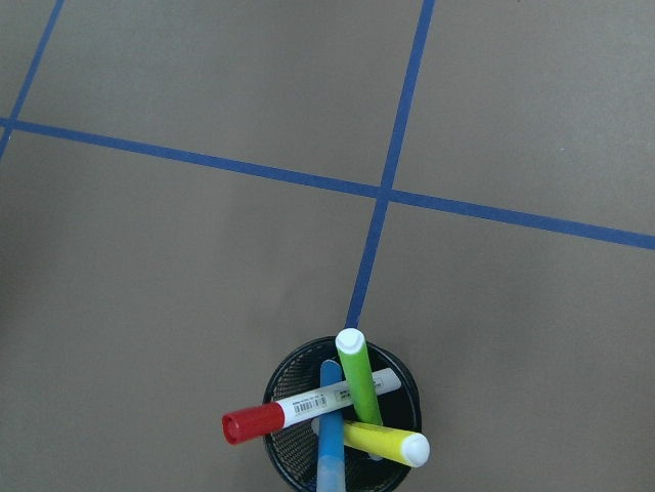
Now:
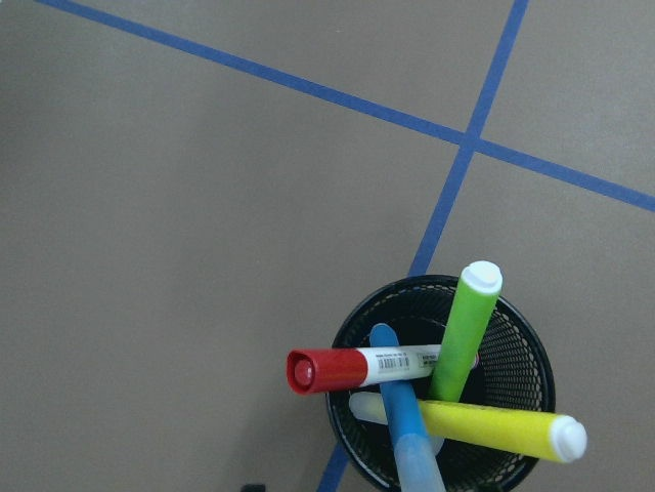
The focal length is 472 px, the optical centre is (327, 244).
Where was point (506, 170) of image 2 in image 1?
[416, 213]
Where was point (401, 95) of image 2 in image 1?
[325, 163]
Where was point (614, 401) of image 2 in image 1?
[522, 394]
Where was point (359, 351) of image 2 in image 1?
[278, 402]
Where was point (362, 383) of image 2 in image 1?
[284, 426]
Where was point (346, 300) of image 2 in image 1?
[302, 342]
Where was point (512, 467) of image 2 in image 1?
[397, 470]
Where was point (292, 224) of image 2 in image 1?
[253, 287]
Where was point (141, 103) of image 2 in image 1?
[126, 205]
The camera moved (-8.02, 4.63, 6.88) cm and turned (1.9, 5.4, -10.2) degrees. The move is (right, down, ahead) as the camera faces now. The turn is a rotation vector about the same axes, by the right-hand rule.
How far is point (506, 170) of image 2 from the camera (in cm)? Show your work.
Same point in image 1: (416, 213)
Lens distortion: small
Without the rotation = (416, 213) rotated by (-1.9, -5.4, 10.2) degrees = (373, 241)
Parallax in x = 373 - 506 = -133 px
Pixels from centre = 373 - 327 = 46 px
Depth = (focal length * move right - pixels from centre * move ahead) / parallax = (472 * (-8.02) - 46 * 6.88) / (-133) = (-3785.44 - 316.48) / (-133) = -4101.92 / (-133) = 30.8 cm
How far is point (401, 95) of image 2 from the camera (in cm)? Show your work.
Same point in image 1: (325, 163)
Lens distortion: small
Without the rotation = (325, 163) rotated by (-1.9, -5.4, 10.2) degrees = (294, 176)
Parallax in x = 294 - 401 = -107 px
Pixels from centre = 294 - 327 = -33 px
Depth = (focal length * move right - pixels from centre * move ahead) / parallax = (472 * (-8.02) - (-33) * 6.88) / (-107) = (-3785.44 - (-227.04)) / (-107) = -3558.4 / (-107) = 33.3 cm
